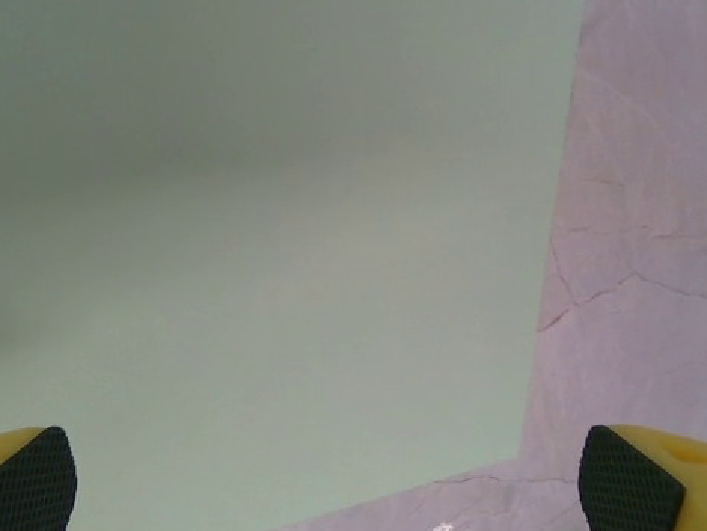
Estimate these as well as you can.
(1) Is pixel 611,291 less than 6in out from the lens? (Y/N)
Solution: N
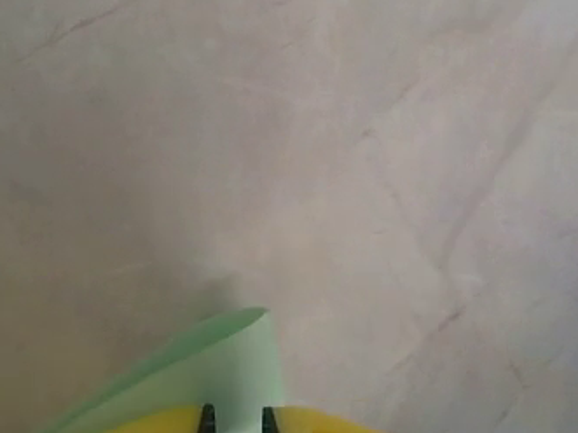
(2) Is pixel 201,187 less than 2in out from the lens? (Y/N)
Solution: N
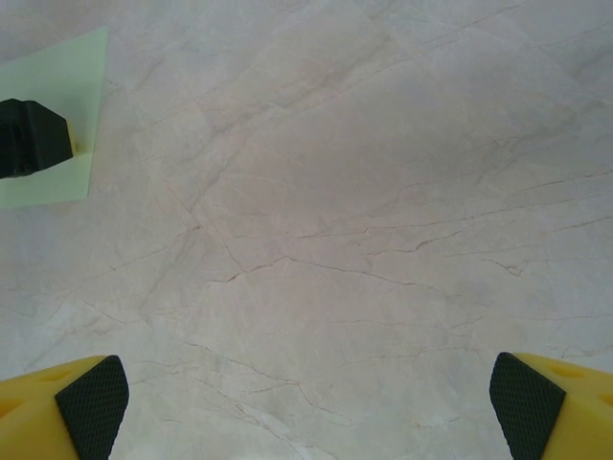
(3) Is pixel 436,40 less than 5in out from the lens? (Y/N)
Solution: N
